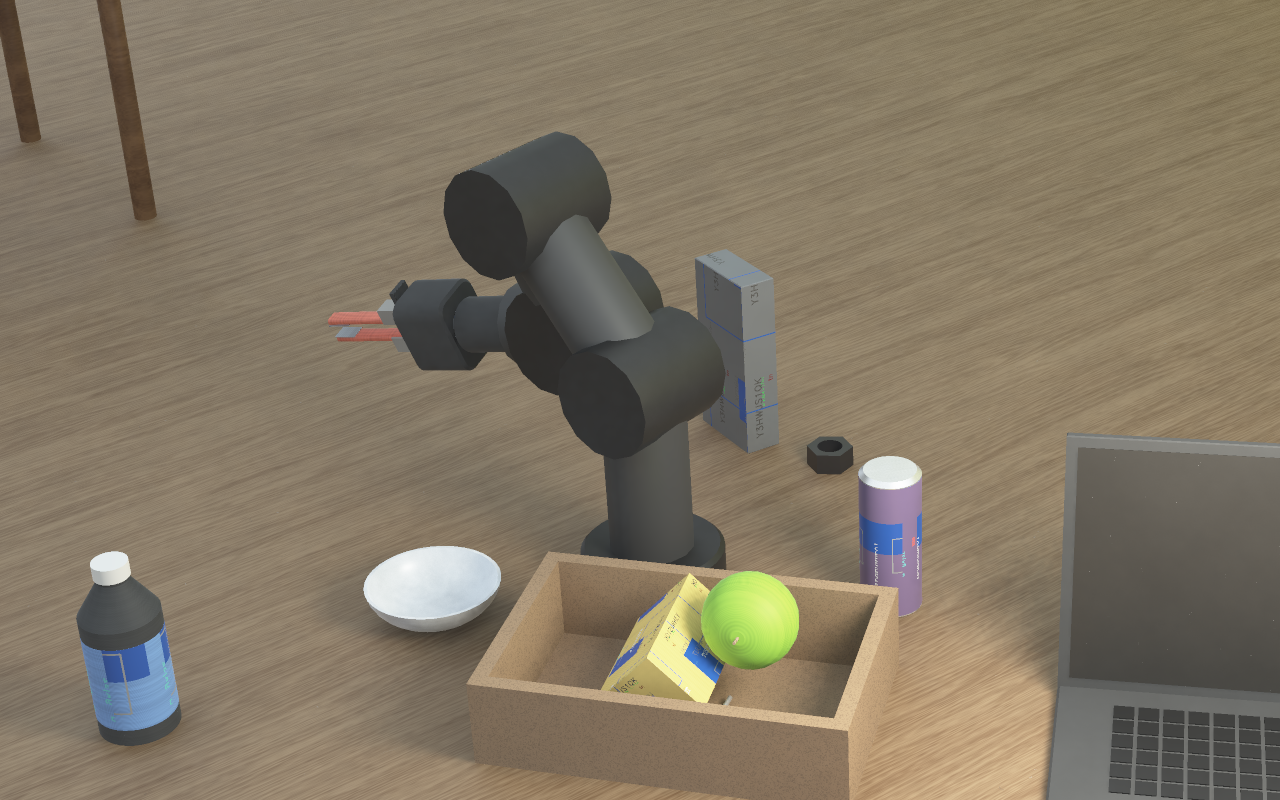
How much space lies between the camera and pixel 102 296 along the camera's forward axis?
261.7 cm

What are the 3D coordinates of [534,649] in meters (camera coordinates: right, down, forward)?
(-0.087, 0.205, 1.843)

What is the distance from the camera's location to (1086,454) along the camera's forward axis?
5.626 feet

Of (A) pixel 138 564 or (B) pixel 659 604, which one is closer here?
(B) pixel 659 604

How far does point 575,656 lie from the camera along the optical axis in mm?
1885

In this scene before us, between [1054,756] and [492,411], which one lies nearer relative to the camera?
[1054,756]

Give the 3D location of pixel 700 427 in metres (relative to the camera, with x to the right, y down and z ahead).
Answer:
(0.060, 0.027, 2.241)

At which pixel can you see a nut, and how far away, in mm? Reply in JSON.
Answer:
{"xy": [830, 455], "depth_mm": 2132}

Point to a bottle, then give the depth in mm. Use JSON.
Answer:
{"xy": [127, 656], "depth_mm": 1775}

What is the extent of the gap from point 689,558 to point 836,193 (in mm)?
923

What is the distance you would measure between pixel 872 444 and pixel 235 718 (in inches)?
27.34

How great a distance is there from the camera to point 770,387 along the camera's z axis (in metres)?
2.168

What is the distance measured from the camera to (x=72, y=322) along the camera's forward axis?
2.556 metres

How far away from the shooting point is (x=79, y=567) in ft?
6.788

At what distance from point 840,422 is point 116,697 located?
0.790 m

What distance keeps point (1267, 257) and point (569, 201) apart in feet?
3.270

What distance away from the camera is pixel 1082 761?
1701 millimetres

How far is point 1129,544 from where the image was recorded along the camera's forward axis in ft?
5.687

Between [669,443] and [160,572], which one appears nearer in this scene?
[669,443]
